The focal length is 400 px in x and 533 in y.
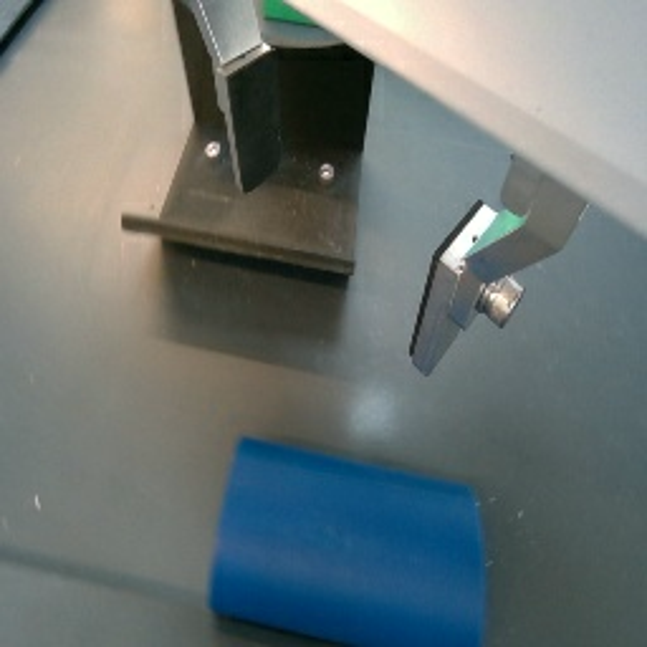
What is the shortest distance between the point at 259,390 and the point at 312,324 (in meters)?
0.041

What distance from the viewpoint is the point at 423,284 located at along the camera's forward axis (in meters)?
0.237

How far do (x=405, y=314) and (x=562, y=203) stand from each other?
0.147 metres

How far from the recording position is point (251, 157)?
0.542 feet

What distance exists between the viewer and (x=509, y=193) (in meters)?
0.094

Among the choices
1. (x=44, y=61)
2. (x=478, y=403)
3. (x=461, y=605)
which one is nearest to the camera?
(x=461, y=605)

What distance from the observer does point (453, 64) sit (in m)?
0.069

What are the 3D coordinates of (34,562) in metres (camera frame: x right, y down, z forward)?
(-0.123, 0.078, 0.170)

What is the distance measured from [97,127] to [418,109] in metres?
0.236

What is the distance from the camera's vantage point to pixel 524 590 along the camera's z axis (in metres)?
0.175

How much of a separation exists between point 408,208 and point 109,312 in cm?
18.9

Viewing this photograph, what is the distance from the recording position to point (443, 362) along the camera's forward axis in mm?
217

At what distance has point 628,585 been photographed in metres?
0.177

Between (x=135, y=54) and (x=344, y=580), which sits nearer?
(x=344, y=580)

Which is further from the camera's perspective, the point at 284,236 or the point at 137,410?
the point at 284,236

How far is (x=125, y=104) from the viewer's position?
0.948 ft

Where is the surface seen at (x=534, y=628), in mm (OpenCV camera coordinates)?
(94, 99, 169)

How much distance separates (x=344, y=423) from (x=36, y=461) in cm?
15.0

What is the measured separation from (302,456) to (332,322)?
0.075 metres

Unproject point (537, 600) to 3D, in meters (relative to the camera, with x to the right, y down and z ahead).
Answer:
(0.098, 0.092, 0.173)

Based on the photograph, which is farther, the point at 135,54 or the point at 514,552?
the point at 135,54

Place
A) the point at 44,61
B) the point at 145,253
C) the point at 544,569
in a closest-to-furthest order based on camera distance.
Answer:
the point at 544,569 → the point at 145,253 → the point at 44,61

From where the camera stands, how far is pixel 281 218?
0.799 ft
